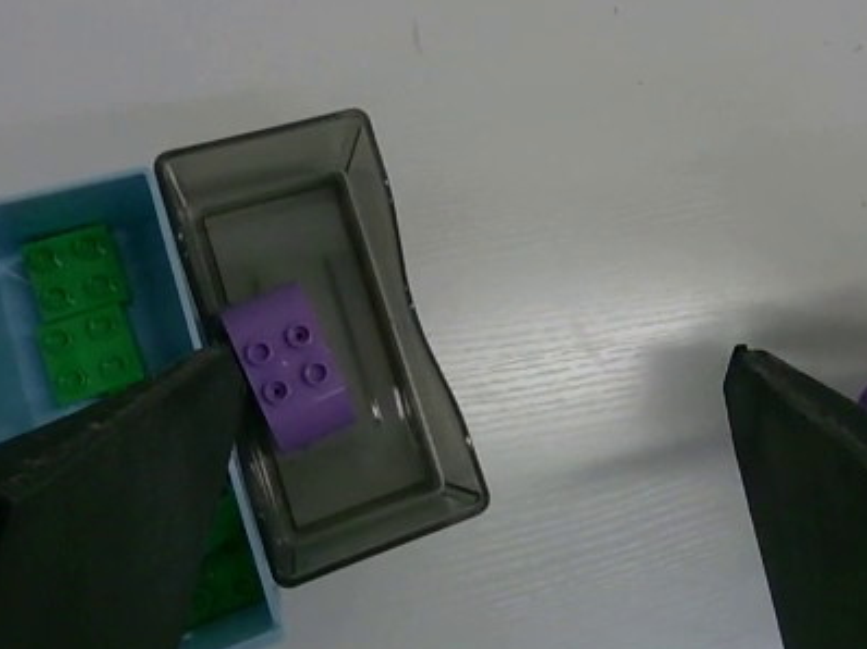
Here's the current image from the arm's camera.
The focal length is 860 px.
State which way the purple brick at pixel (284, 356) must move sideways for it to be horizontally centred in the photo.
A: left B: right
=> B
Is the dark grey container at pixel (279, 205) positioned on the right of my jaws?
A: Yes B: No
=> B
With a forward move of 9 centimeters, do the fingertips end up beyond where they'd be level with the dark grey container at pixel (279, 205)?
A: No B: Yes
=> A
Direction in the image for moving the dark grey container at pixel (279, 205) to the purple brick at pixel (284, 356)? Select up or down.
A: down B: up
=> A
